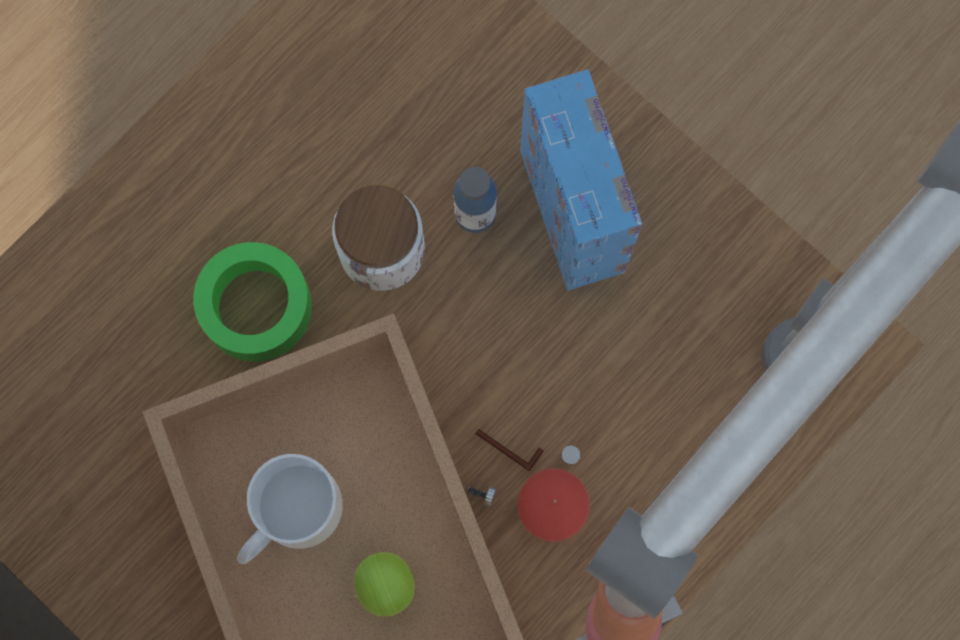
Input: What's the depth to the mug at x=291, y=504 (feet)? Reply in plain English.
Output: Roughly 5.8 ft.
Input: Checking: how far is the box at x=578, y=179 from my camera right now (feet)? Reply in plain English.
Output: About 5.3 ft.
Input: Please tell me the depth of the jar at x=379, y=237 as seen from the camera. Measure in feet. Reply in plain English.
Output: 5.6 ft.
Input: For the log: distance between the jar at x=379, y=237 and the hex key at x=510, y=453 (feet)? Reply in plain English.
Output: Somewhere around 0.8 ft.
